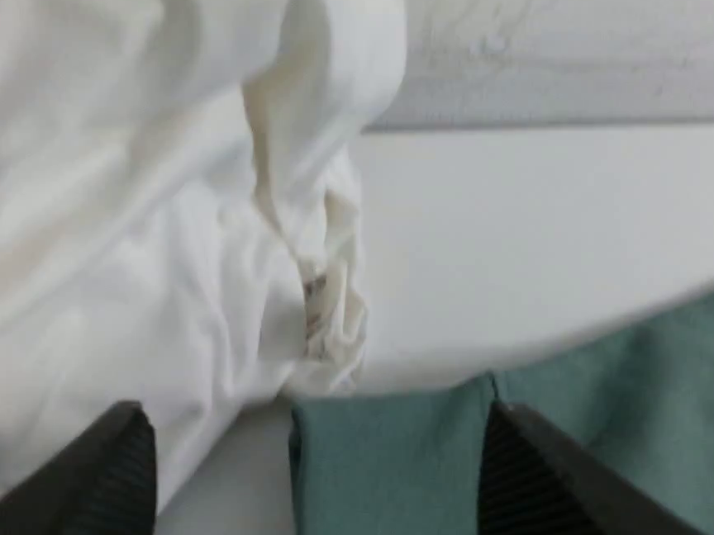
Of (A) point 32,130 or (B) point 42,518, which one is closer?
(B) point 42,518

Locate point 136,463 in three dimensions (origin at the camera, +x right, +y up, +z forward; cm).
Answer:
(-3.0, -2.7, 10.1)

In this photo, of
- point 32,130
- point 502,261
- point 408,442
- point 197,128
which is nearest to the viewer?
point 32,130

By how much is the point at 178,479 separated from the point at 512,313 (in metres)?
0.110

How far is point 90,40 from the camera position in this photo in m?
0.132

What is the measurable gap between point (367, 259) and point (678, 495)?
0.107 m

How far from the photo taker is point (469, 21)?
24.9cm

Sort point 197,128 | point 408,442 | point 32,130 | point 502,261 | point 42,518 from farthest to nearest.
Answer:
point 502,261
point 408,442
point 197,128
point 32,130
point 42,518

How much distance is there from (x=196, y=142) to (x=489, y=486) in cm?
8.8

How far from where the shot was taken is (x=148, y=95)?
5.53 inches

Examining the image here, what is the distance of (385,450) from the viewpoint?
0.201 metres

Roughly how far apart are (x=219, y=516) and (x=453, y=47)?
169 mm

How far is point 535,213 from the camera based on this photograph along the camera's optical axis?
0.815 feet

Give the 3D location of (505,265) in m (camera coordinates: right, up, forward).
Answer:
(0.046, 0.001, 0.237)

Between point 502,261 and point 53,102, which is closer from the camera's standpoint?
point 53,102

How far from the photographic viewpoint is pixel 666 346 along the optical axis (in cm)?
22.8

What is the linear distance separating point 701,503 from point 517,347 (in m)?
0.061

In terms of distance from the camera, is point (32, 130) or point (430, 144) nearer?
point (32, 130)

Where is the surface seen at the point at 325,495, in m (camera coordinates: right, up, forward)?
(-0.008, -0.059, 0.193)

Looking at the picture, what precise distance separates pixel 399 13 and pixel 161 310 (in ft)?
0.274

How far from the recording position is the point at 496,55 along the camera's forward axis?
26.3 centimetres

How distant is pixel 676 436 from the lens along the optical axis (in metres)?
0.214

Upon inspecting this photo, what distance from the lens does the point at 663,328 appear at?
0.758 ft
